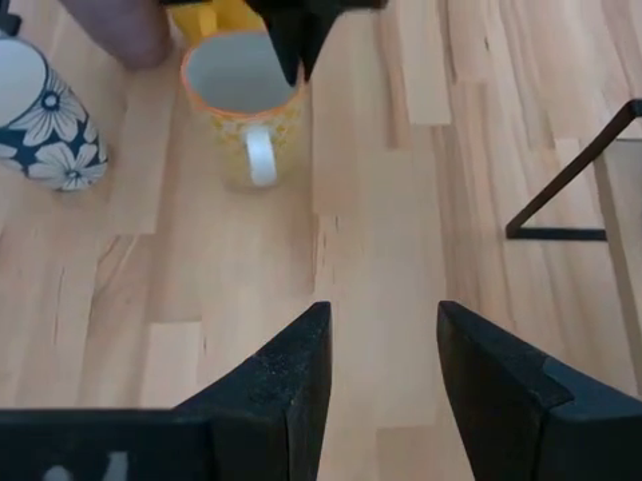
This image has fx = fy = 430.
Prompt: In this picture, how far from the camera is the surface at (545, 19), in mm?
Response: 456 mm

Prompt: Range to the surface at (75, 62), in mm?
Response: 465 mm

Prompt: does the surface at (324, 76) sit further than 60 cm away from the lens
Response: No

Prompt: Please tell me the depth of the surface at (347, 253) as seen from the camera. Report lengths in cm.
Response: 37.3 cm

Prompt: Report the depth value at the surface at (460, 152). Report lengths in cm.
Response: 40.3 cm

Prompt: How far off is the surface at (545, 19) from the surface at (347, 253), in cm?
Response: 34.6 cm

